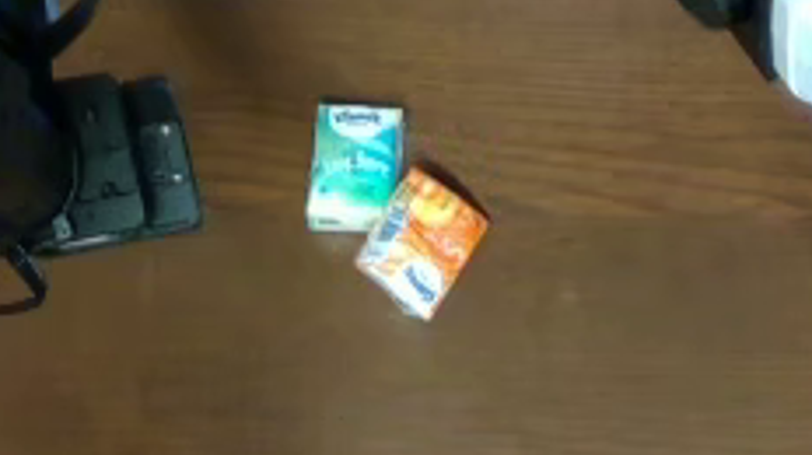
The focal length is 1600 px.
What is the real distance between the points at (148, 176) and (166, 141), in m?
0.016
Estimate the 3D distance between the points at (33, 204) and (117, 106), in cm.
7.0
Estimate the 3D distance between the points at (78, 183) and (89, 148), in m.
0.015
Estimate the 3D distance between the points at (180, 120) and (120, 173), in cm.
4.2
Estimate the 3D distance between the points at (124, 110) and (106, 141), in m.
0.014
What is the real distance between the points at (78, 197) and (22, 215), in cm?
5.1
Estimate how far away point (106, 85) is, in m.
0.642
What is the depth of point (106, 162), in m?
0.640
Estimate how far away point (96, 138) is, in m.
0.640
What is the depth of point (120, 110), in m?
0.641
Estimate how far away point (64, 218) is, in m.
0.638
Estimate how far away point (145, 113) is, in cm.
66.8
